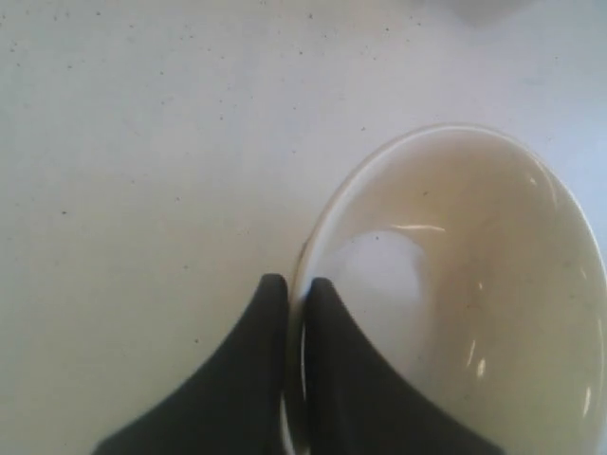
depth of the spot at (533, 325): 0.186 m
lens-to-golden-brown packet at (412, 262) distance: not in this picture
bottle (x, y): no bottle in view
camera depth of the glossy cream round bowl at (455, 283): 0.201 m
